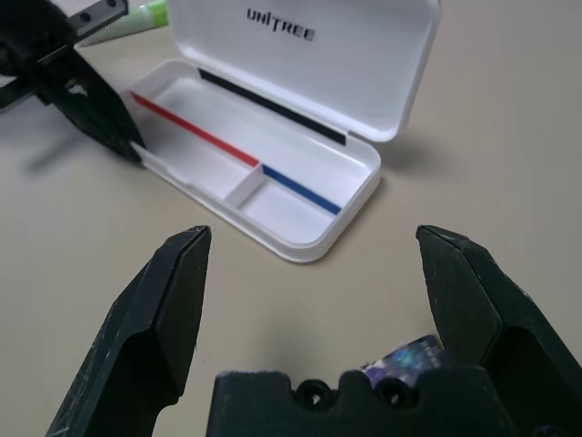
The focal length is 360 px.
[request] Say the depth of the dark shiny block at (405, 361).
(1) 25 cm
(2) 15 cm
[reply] (2) 15 cm
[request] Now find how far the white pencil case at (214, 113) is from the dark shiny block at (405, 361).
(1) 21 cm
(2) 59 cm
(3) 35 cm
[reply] (1) 21 cm
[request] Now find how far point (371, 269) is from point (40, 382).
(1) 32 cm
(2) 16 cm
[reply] (2) 16 cm
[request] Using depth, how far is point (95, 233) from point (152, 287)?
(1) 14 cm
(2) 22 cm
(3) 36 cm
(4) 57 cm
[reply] (1) 14 cm
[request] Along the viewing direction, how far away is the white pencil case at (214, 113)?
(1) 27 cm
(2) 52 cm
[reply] (1) 27 cm
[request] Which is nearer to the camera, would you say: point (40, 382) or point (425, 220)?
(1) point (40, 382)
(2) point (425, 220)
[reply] (1) point (40, 382)
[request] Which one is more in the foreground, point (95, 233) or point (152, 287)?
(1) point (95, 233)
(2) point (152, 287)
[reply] (2) point (152, 287)
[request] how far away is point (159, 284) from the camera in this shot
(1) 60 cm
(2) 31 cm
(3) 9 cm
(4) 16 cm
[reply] (3) 9 cm
